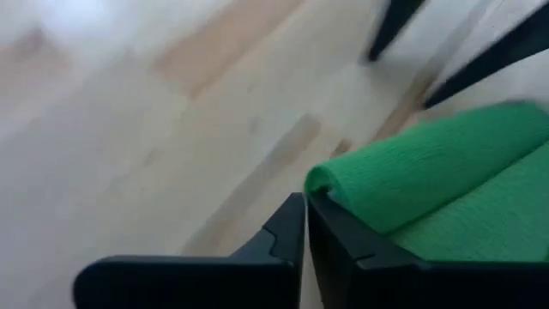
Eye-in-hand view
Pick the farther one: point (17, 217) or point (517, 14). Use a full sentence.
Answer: Comparing how far point (17, 217) and point (517, 14) are from the camera, the farther is point (517, 14).
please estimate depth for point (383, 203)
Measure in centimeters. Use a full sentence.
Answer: In this image, the depth of point (383, 203) is roughly 9.6 cm.
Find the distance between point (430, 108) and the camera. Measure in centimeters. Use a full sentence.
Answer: Point (430, 108) sits 15.3 cm from the camera.
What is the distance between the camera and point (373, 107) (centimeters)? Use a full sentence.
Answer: Looking through the camera, point (373, 107) is about 14.9 cm away.
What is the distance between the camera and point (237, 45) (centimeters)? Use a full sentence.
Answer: Relative to the camera, point (237, 45) sits at a depth of 15.1 cm.
